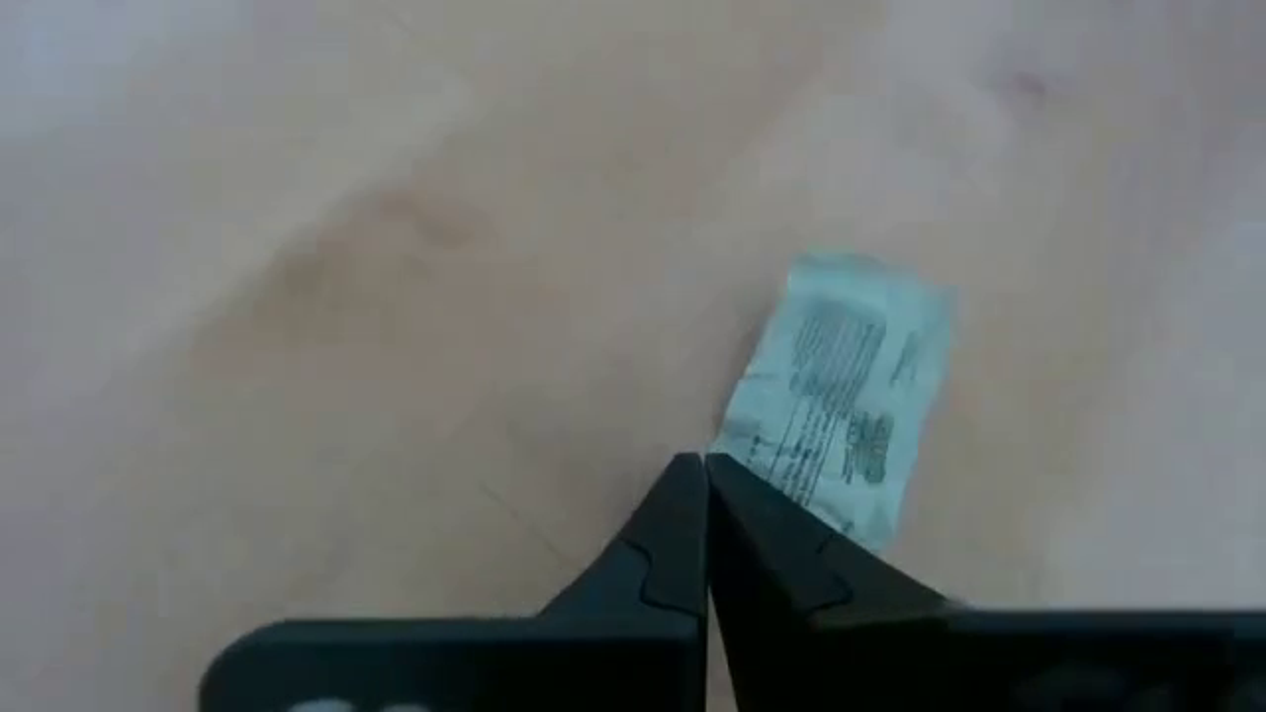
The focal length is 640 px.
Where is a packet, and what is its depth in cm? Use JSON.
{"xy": [841, 386], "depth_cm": 12.1}
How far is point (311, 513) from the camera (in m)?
0.103
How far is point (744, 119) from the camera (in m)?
0.144
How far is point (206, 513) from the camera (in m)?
0.100
